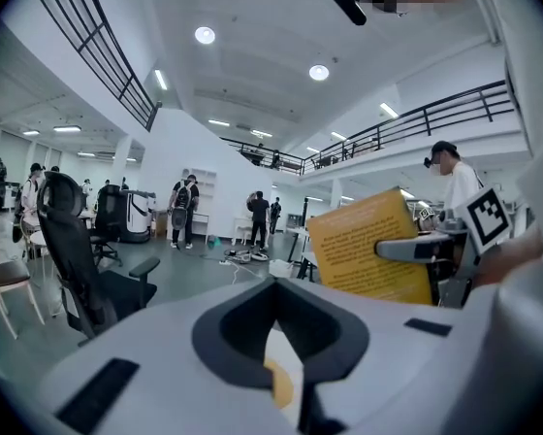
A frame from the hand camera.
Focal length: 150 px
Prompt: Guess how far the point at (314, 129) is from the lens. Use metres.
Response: Roughly 5.752 metres.

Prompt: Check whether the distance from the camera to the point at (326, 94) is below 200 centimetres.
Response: No.

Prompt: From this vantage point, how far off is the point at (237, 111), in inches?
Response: Roughly 249.3 inches.

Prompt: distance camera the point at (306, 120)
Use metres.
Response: Roughly 5.922 metres.

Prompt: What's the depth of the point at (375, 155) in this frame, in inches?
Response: Roughly 110.0 inches.

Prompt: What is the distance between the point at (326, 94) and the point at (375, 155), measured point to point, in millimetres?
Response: Roughly 3511 millimetres.

